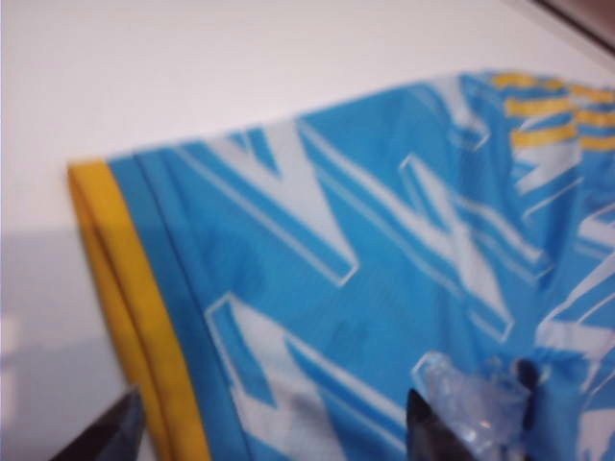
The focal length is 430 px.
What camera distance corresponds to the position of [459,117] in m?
0.245

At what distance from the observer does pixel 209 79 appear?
178 mm

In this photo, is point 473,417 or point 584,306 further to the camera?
point 584,306

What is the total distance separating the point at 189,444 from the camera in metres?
0.137

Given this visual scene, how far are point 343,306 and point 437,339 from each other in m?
0.050

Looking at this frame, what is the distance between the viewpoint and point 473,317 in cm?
21.0

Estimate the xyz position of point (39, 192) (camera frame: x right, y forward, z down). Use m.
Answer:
(-0.086, 0.137, -0.012)

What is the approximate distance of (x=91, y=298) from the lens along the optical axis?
0.136m

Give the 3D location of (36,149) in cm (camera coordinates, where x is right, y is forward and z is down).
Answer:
(-8.9, 14.0, -2.6)

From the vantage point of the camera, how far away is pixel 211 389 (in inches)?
5.71

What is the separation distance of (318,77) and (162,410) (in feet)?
0.504

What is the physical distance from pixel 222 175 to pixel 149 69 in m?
0.048

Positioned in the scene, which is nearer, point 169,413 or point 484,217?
point 169,413

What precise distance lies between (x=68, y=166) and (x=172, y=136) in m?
0.037

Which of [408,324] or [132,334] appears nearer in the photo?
[132,334]

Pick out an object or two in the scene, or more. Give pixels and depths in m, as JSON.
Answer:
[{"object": "yellow cuff", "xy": [135, 318], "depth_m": 0.140}]

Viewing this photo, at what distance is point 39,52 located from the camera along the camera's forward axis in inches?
5.82

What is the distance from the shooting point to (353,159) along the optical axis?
201 mm
